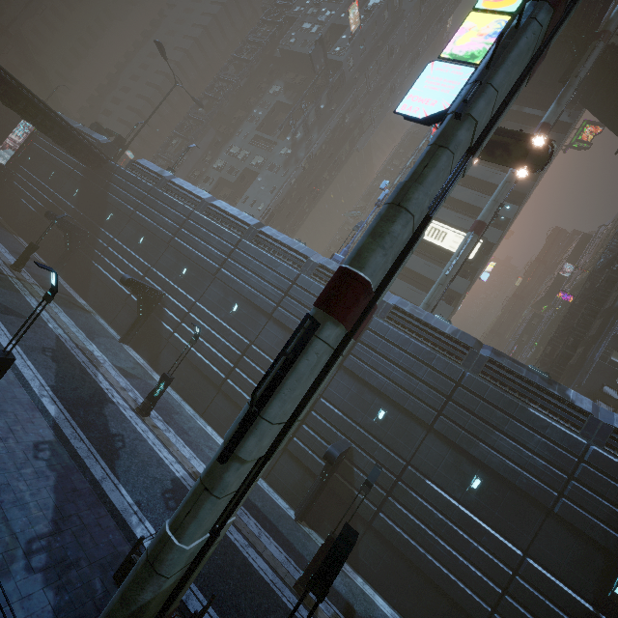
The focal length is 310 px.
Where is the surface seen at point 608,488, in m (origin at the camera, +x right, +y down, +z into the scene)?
(13.55, 8.10, 13.97)

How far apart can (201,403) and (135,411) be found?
511 centimetres

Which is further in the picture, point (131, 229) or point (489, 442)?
point (131, 229)

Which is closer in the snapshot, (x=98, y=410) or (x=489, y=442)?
(x=98, y=410)

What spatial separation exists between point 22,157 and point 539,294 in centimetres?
7558

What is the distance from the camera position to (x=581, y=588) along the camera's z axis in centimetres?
1345

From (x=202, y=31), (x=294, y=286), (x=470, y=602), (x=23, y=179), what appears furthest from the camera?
(x=202, y=31)

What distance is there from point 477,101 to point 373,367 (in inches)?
554

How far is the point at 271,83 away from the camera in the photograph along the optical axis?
4941cm

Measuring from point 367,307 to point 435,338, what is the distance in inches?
506

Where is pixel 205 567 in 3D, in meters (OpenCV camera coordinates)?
(-3.57, 8.89, 10.63)

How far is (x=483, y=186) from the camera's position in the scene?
108ft

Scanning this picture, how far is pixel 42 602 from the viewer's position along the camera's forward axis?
23.4ft

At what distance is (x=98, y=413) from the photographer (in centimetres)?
1452

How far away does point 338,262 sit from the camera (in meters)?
22.5

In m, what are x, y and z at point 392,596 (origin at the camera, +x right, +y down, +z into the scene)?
(4.12, 14.18, 15.25)

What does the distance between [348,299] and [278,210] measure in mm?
40683

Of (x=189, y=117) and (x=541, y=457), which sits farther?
(x=189, y=117)

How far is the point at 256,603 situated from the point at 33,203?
42384mm

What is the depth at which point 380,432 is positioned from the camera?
17.5 metres

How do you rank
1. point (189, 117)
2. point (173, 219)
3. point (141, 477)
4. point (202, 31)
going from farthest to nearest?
point (202, 31), point (189, 117), point (173, 219), point (141, 477)

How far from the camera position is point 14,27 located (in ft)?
170

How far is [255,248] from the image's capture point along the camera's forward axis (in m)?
23.4
